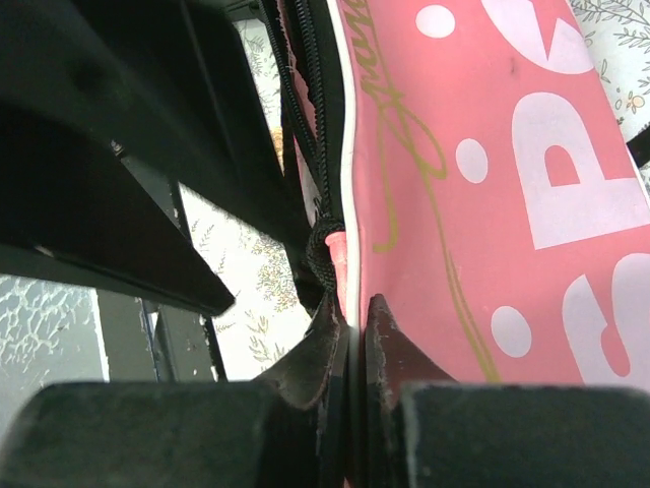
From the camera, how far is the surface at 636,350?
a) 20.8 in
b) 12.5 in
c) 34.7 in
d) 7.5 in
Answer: d
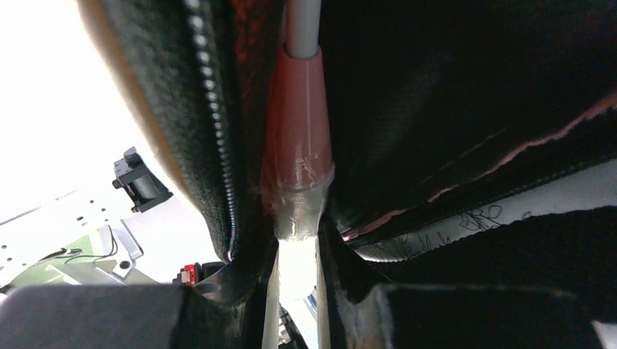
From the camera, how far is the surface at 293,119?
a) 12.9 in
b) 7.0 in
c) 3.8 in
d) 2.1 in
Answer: c
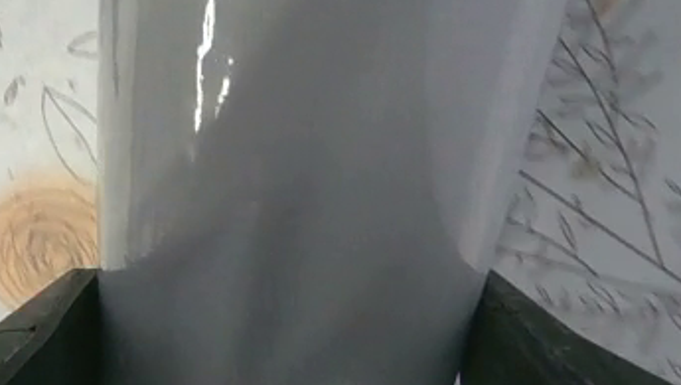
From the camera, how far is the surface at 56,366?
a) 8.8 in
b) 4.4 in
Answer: b
